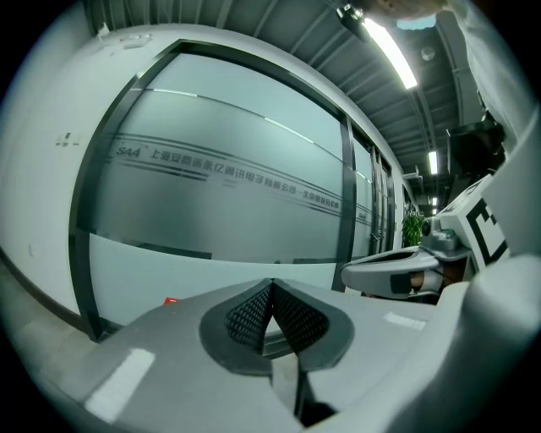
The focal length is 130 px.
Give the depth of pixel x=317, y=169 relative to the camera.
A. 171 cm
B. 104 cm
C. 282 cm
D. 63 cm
B
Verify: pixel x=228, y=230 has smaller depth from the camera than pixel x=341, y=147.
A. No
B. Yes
B
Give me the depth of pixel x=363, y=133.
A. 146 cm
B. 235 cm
A
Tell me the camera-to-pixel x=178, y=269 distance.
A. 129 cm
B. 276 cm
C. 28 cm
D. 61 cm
D
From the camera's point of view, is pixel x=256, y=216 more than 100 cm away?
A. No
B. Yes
A
